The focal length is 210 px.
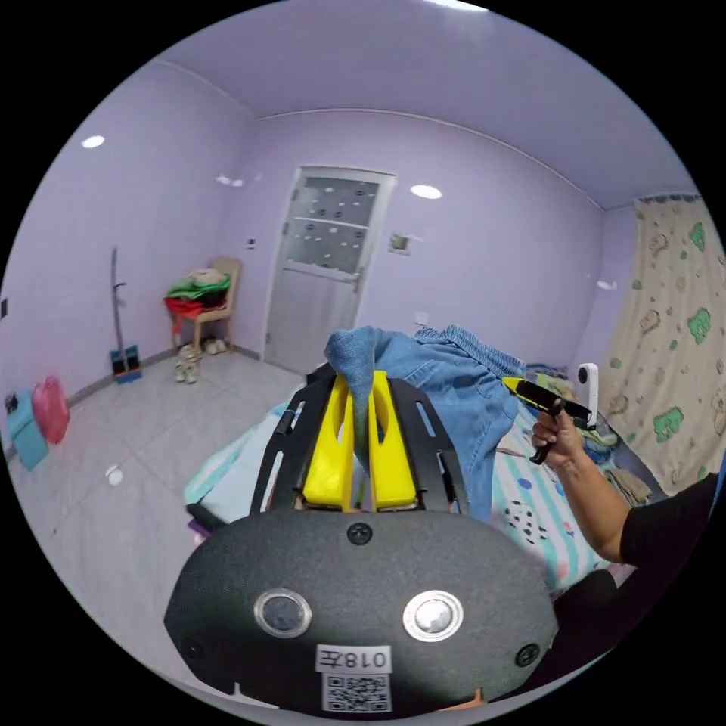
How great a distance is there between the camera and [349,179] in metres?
1.709

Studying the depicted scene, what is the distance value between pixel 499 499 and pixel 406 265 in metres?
2.003

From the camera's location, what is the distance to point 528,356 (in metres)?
2.007

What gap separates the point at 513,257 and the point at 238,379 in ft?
10.377

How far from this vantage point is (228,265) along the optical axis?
212.4 centimetres

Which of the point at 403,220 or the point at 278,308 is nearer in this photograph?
the point at 403,220

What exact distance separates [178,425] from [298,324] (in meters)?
1.589

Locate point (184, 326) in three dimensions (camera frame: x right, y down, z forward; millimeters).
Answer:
(-2162, -521, 1979)

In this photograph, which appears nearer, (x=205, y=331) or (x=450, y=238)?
(x=450, y=238)

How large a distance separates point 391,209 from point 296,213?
104.8 centimetres

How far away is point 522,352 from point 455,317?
36.28 inches

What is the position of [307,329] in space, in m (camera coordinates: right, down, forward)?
(-0.646, -0.454, 2.313)

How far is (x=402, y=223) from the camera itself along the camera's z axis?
1787mm

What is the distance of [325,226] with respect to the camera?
75.87 inches

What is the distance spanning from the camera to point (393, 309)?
2.091m

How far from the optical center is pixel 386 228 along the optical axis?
1829 mm

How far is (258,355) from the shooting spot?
251.6 cm

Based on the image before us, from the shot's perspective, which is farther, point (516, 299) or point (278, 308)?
point (278, 308)

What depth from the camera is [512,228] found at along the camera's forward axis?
158.4 cm

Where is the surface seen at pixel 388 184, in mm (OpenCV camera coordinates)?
(235, -1874, 1663)

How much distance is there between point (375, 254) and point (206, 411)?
213.1 cm
